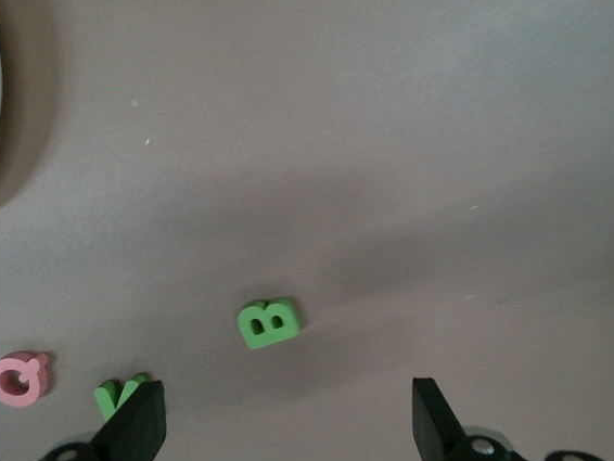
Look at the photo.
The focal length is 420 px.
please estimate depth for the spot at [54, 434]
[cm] 26.9
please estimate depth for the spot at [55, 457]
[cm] 10.2
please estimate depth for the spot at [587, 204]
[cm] 21.6
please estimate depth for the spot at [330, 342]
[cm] 24.2
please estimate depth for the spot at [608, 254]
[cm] 22.0
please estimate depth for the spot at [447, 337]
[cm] 23.6
